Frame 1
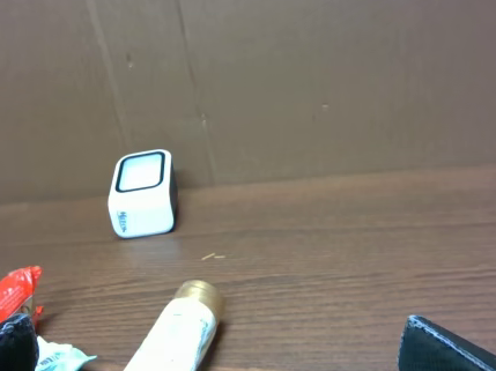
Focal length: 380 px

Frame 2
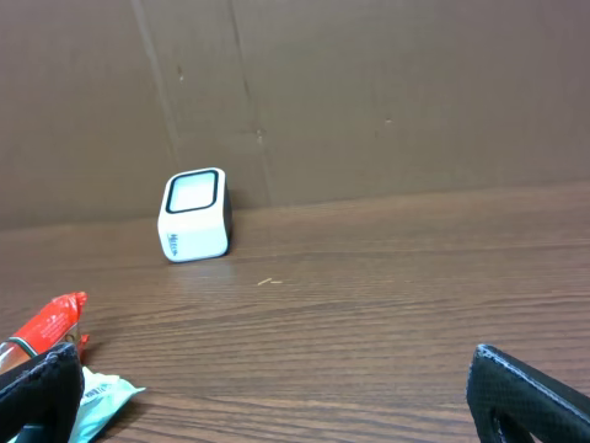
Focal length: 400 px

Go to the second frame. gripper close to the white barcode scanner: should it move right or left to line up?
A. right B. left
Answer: B.
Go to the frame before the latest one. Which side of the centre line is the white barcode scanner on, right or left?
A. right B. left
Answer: B.
